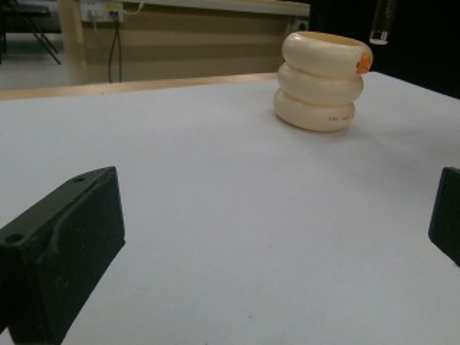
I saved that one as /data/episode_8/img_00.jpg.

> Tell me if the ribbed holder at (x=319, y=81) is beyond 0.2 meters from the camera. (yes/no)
yes
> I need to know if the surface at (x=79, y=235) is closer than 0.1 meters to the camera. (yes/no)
yes
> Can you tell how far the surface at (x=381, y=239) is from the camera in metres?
0.219
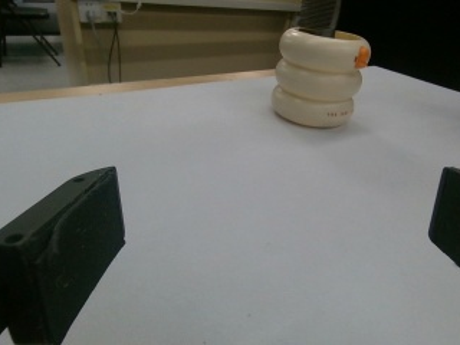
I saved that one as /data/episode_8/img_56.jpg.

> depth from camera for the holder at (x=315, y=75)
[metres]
0.336
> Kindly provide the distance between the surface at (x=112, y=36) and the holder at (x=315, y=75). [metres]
1.351
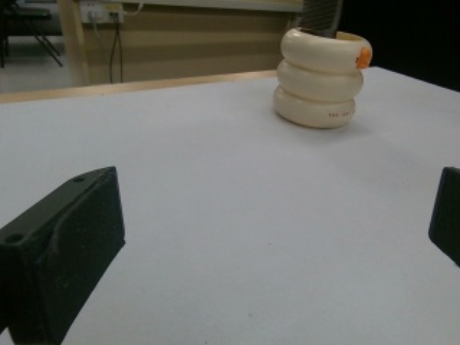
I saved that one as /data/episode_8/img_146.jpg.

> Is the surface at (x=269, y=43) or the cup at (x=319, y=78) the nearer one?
cup at (x=319, y=78)
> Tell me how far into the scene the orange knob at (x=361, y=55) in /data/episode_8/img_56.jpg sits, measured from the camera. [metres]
0.320
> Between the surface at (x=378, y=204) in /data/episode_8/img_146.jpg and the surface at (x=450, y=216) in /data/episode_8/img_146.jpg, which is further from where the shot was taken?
surface at (x=378, y=204) in /data/episode_8/img_146.jpg
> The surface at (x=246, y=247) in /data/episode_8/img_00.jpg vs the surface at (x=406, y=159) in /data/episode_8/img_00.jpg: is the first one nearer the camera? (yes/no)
yes
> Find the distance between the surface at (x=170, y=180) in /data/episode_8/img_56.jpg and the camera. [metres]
0.254
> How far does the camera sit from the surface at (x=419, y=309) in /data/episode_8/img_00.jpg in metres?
0.170
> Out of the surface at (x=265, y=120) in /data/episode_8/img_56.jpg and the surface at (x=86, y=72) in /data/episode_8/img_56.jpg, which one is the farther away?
surface at (x=86, y=72) in /data/episode_8/img_56.jpg
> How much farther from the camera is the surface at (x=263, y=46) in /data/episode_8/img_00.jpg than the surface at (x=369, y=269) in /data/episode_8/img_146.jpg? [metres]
1.533
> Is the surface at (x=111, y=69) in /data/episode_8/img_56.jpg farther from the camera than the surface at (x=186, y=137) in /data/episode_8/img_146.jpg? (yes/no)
yes
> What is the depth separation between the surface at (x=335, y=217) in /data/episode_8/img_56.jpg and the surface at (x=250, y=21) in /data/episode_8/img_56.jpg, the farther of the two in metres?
1.398
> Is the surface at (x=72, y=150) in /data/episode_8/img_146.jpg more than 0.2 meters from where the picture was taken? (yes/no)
yes
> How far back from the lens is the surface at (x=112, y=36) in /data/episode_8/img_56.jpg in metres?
1.424
